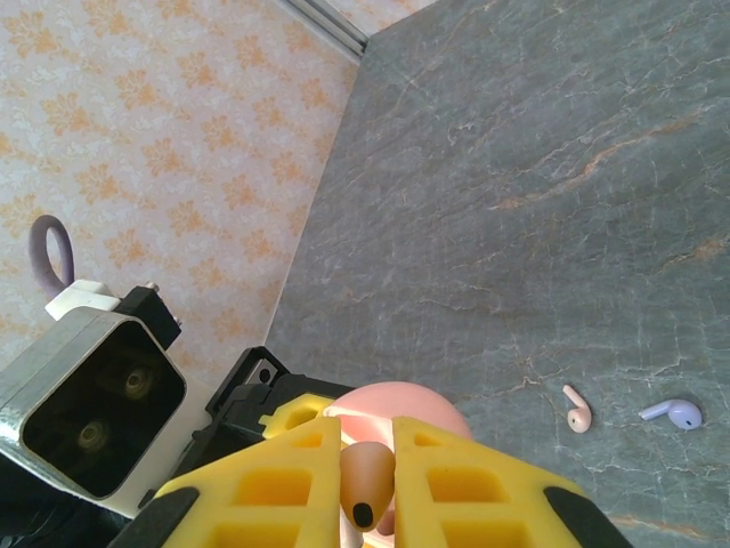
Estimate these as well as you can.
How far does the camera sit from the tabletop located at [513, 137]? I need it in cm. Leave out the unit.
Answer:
43.7
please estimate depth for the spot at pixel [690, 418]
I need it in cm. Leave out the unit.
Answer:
25.5
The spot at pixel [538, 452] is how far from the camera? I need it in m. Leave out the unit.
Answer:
0.323
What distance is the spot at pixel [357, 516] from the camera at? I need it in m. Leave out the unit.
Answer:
0.079
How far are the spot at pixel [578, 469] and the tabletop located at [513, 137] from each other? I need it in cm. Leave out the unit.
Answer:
29.9
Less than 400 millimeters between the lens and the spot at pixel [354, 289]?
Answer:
No
